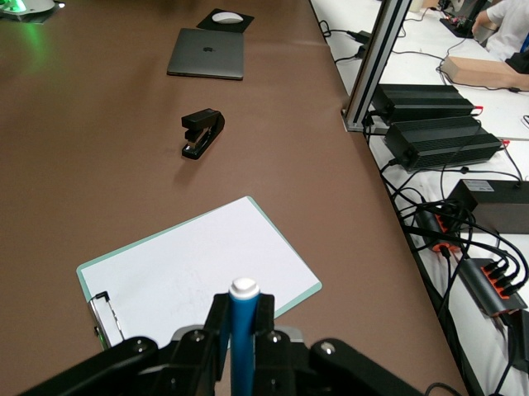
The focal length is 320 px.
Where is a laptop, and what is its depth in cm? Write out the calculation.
Pixel: (212, 54)
Edges: (172, 51), (243, 56)
Apparent size = √((243 - 172)² + (56 - 51)²) = 71 px
True size ≈ 21.4 cm
Depth = focal length × true size / apparent size = 320 × 21.4 / 71 = 96.5 cm
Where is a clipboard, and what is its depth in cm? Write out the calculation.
Pixel: (153, 288)
Edges: (95, 325), (289, 244)
Apparent size = √((289 - 95)² + (325 - 244)²) = 210 px
True size ≈ 30.8 cm
Depth = focal length × true size / apparent size = 320 × 30.8 / 210 = 46.9 cm
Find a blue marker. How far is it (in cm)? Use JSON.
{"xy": [243, 289], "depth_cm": 14.8}
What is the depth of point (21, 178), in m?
0.580
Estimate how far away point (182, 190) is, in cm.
60.6
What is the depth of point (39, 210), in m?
0.538
